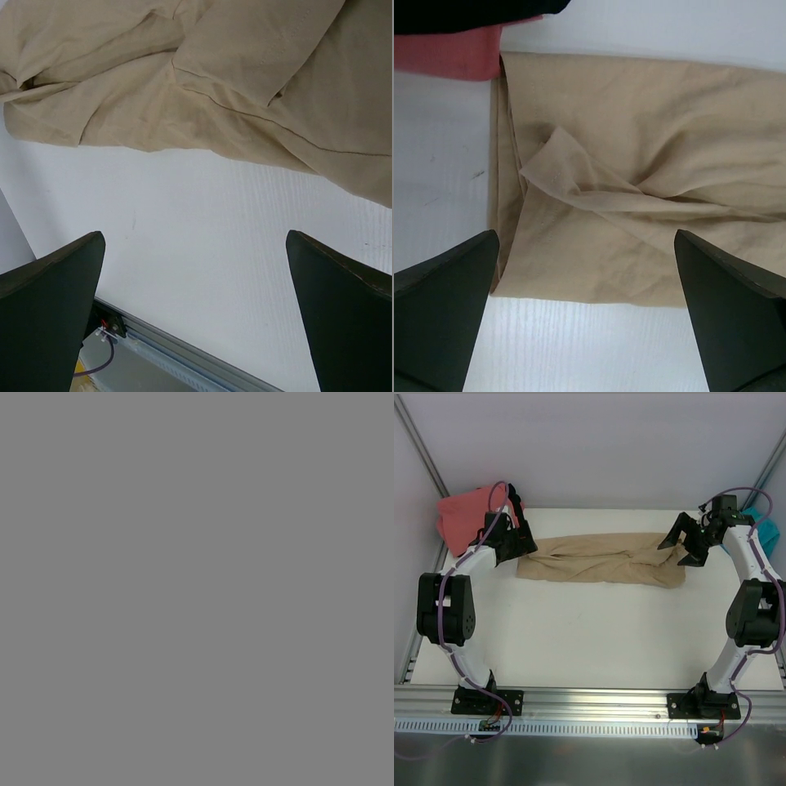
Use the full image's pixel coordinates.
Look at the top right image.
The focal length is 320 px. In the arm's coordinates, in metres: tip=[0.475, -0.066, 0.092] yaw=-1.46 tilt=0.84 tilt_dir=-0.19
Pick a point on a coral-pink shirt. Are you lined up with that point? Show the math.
Coral-pink shirt: pixel (415, 54)
Spot straight below the gripper: (558, 220)
Offset right in the picture ≈ -0.076 m
Offset up in the picture ≈ 0.092 m
Picture right, in the arm's axes = (cos(yaw), sin(yaw)) = (cos(-1.46), sin(-1.46)) = (0.111, -0.994)
Picture up, in the arm's axes = (-sin(yaw), cos(yaw)) = (0.994, 0.111)
Move = offset right × picture right + offset up × picture up = -0.076 × (0.111, -0.994) + 0.092 × (0.994, 0.111) = (0.083, 0.086) m
Target = tip + move = (0.475, -0.066) + (0.083, 0.086) = (0.558, 0.020) m
Distance to move = √(0.083² + 0.086²) = 0.120 m
Lined up (within 0.02 m)? 0.120 ≥ 0.02, so no
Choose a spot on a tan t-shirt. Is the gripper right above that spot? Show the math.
Tan t-shirt: pixel (668, 156)
Spot straight below the gripper: (558, 220)
Offset right in the picture ≈ 0.083 m
Offset up in the picture ≈ 0.041 m
Picture right, in the arm's axes = (cos(yaw), sin(yaw)) = (cos(-1.46), sin(-1.46)) = (0.111, -0.994)
Picture up, in the arm's axes = (-sin(yaw), cos(yaw)) = (0.994, 0.111)
Move = offset right × picture right + offset up × picture up = 0.083 × (0.111, -0.994) + 0.041 × (0.994, 0.111) = (0.050, -0.078) m
Target = tip + move = (0.475, -0.066) + (0.050, -0.078) = (0.525, -0.144) m
Distance to move = √(0.050² + (-0.078)²) = 0.093 m
Lined up (within 0.02 m)? 0.093 ≥ 0.02, so no
